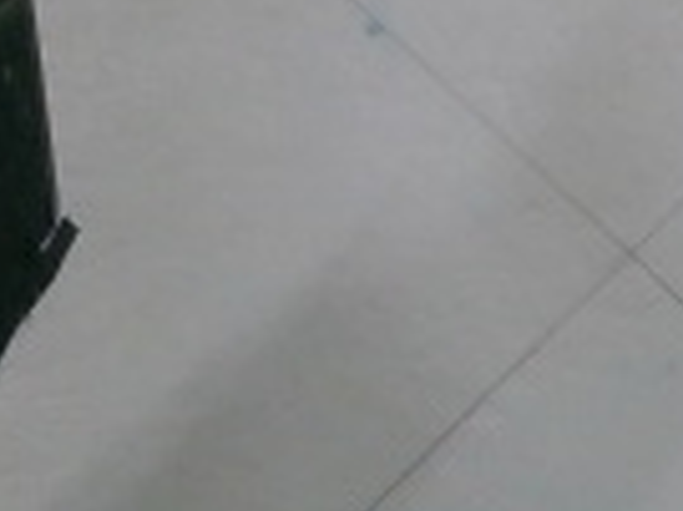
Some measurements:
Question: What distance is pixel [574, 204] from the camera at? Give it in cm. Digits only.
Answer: 15.1

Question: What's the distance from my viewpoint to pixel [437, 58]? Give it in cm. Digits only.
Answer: 16.0

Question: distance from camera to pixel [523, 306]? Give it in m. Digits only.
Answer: 0.146

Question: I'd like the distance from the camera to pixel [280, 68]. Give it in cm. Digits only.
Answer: 15.9

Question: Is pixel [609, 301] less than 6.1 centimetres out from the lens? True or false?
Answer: false

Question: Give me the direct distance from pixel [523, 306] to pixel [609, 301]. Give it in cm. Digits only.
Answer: 1.2

